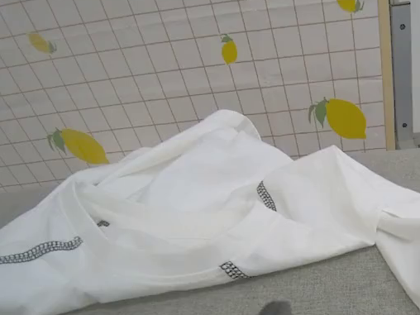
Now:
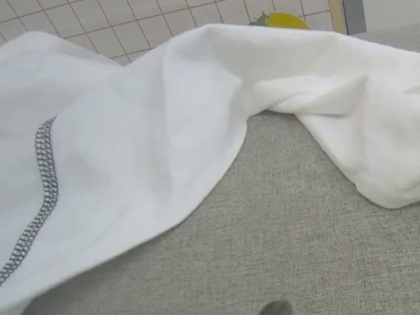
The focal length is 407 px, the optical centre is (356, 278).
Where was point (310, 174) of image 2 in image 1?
[381, 293]
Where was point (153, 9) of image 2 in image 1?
[228, 85]
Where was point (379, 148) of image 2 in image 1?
out of view
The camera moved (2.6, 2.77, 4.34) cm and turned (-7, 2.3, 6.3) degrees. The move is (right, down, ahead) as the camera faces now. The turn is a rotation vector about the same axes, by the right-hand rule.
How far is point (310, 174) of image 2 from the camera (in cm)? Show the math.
Match in image 1: (381, 293)
Lens distortion: small
Corrected for the turn = (381, 293) rotated by (7, -2.3, -6.3) degrees = (363, 241)
Shift in y = 241 - 174 = 67 px
Pixels from centre = 241 - 278 = -37 px
Depth = (focal length · move down - pixels from centre · move ahead) / shift = (407 · 2.77 - (-37) · 4.34) / 67 = (1127.39 - (-160.58)) / 67 = 1287.97 / 67 = 19.2 cm
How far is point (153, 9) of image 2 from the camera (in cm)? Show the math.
Match in image 1: (228, 85)
Lens distortion: too large to triangulate
Estimated depth ≈ 71.1 cm
